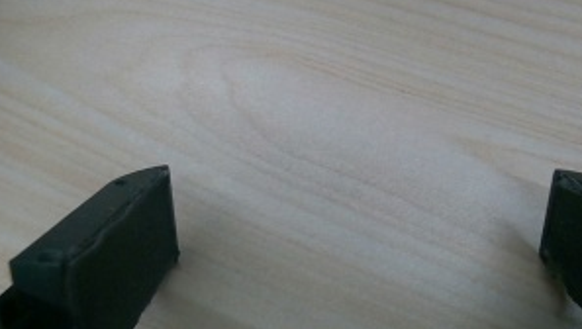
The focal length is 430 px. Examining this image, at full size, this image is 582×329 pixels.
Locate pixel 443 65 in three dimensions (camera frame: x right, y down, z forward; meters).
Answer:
(0.045, -0.029, 0.122)

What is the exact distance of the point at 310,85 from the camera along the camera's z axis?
0.398 ft

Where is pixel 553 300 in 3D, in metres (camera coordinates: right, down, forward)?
(0.058, 0.030, 0.090)

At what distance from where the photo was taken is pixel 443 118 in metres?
0.114

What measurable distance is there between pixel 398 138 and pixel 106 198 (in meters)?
0.072

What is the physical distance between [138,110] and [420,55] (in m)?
0.083

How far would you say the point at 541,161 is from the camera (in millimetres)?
106

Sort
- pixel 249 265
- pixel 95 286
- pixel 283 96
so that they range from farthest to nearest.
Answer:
pixel 283 96
pixel 249 265
pixel 95 286

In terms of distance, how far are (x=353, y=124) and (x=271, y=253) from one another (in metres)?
0.041

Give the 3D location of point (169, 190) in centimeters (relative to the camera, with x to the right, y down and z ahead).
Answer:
(-2.3, 0.5, 8.3)

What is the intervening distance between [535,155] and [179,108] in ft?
0.317

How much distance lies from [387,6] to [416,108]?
40 mm

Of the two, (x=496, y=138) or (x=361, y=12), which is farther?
(x=361, y=12)

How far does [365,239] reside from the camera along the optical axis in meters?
0.100

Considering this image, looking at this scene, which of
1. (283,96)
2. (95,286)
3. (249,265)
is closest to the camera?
(95,286)

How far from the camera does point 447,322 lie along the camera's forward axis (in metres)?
0.090

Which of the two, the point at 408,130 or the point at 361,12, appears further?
the point at 361,12

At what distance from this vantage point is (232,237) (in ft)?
0.334

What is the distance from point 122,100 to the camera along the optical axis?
12.2 cm

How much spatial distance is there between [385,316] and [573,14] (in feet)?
0.373

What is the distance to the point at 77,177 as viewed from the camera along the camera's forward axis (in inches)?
4.41

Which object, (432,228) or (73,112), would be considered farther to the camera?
(73,112)

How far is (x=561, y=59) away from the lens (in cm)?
12.1
